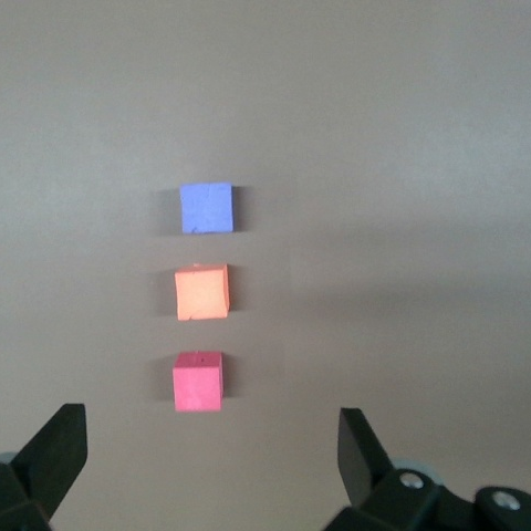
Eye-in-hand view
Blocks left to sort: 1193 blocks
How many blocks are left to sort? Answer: There are 1193 blocks left to sort.
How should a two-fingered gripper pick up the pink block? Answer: Grip it gently by opposite sides.
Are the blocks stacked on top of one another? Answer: No, they sit apart from each other on the surface.
In 3D, how far are the fingertips from the purple-blue cube near (206, 209)? Answer in meters. Use a full sentence. Answer: From the fingertips, the distance to the purple-blue cube near (206, 209) comes to 0.377 meters.
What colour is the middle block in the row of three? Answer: The middle block is orange.
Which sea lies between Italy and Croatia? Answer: The Adriatic Sea
